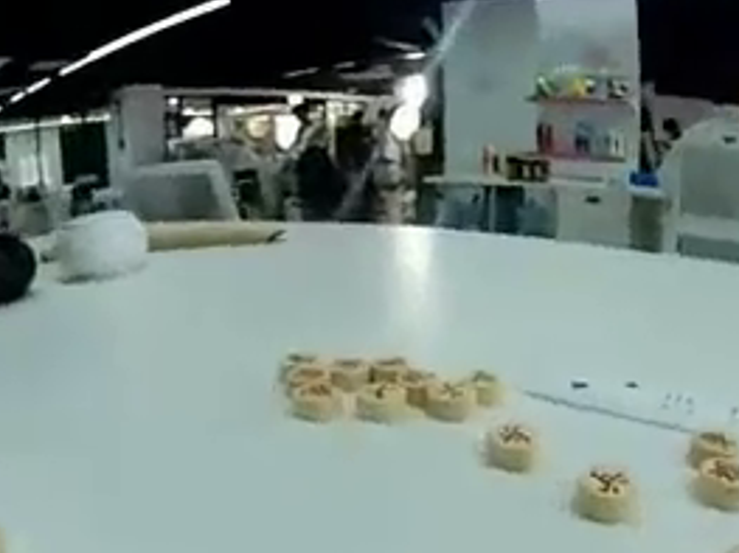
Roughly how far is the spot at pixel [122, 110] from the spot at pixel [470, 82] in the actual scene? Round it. About 320 cm apart.
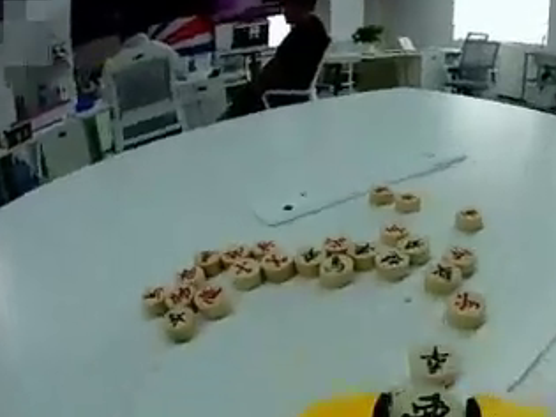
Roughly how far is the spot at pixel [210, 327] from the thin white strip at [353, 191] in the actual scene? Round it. About 24 cm apart.
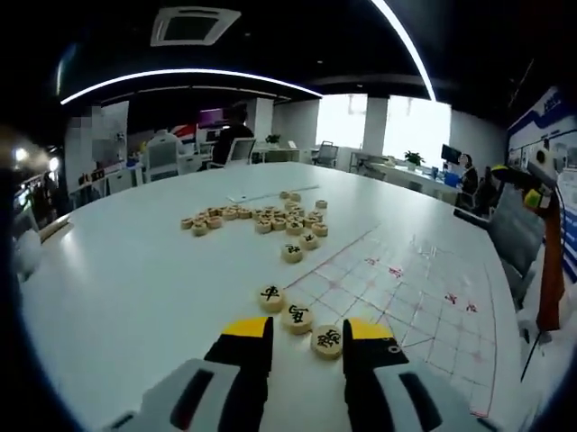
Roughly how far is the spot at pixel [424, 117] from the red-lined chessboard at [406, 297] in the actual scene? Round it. About 522 cm apart.
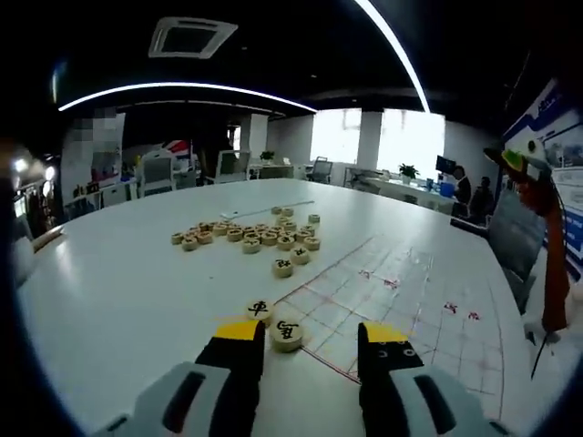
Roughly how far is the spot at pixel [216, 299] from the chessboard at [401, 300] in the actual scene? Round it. About 20 cm apart.
